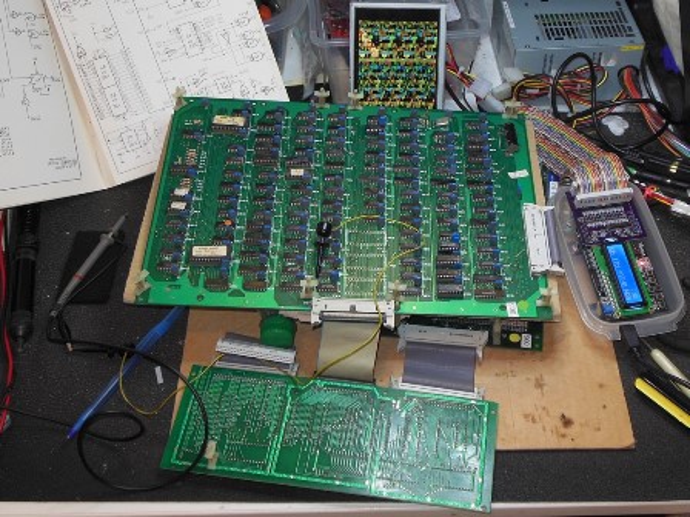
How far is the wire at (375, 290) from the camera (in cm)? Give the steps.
Opposite edges: (353, 216), (324, 373)
Actual size ≈ 13.6 cm
Size in the image = √((353 − 324)² + (373 − 216)²) = 160 px
Focal length ≈ 660 px
Distance from the camera = focal length × actual size / size in the image = 660 × 13.6 / 160 = 56.1 cm
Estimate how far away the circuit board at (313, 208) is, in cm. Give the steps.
Opposite edges: (131, 265), (549, 280)
Actual size ≈ 39.2 cm
Size in the image = √((549 − 131)² + (280 − 265)²) = 418 px
Distance from the camera = focal length × actual size / size in the image = 660 × 39.2 / 418 = 61.9 cm
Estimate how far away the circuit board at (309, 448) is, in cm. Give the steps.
Opposite edges: (176, 414), (495, 457)
Actual size ≈ 27.0 cm
Size in the image = √((495 − 176)² + (457 − 414)²) = 322 px
Distance from the camera = focal length × actual size / size in the image = 660 × 27.0 / 322 = 55.3 cm
